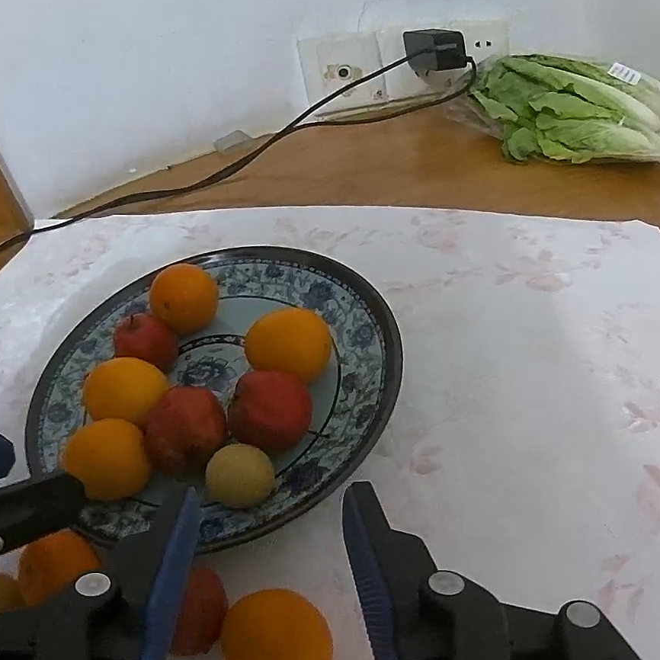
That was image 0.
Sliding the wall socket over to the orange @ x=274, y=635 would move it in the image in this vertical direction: down.
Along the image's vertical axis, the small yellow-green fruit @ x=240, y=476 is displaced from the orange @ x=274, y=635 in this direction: up.
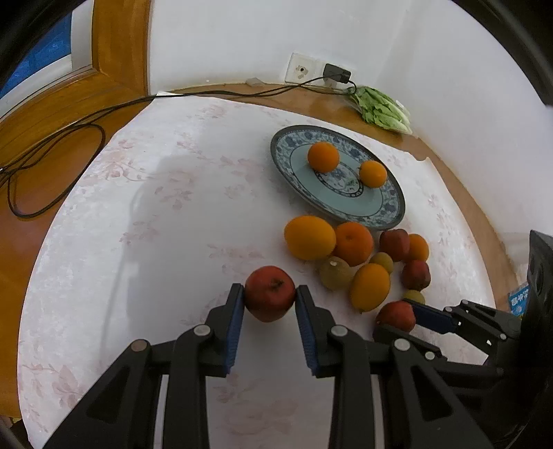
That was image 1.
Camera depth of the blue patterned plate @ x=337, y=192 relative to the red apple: farther.
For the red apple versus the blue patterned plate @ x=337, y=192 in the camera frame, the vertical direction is down.
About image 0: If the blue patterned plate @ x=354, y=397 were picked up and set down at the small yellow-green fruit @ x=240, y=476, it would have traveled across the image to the left.
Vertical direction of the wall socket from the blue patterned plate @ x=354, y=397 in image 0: up
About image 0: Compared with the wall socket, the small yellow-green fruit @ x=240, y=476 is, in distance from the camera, closer.
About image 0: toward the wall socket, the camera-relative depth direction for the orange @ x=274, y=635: farther
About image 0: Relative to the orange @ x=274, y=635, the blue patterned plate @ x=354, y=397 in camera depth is farther.
